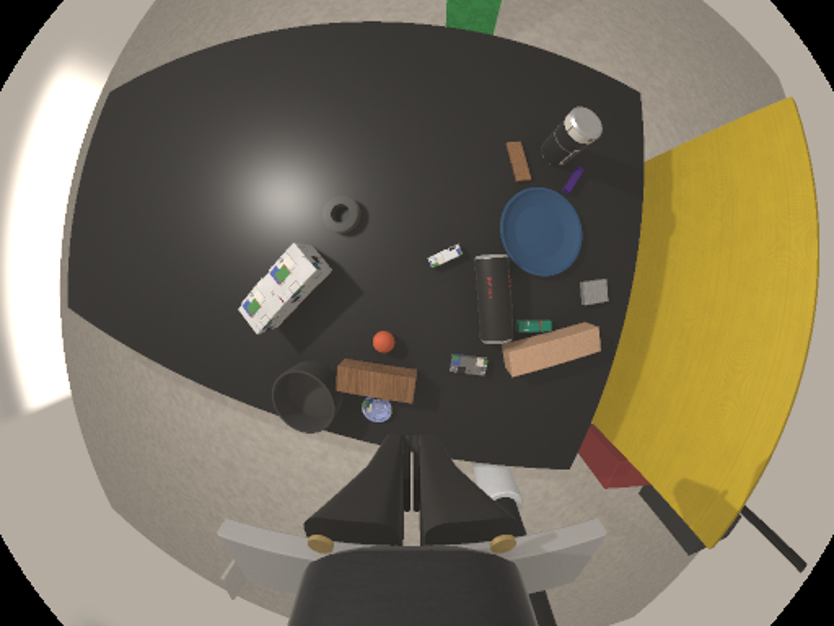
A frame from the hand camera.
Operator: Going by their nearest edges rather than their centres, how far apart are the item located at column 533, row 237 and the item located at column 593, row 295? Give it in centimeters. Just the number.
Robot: 3.9
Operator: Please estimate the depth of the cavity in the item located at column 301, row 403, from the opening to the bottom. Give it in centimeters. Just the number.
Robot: 5.3
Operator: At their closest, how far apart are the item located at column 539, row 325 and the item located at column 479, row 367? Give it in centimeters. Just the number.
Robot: 6.7
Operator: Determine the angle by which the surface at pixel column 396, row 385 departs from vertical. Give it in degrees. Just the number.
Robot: 88
